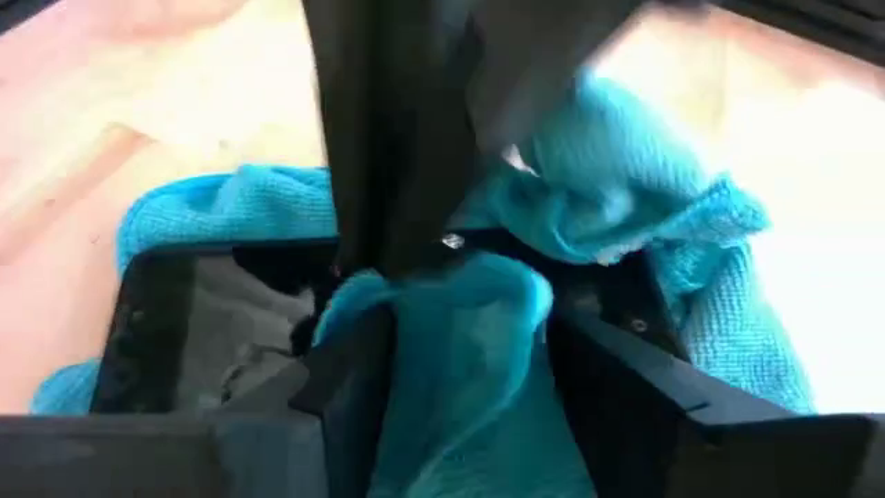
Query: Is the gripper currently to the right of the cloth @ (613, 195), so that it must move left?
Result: No
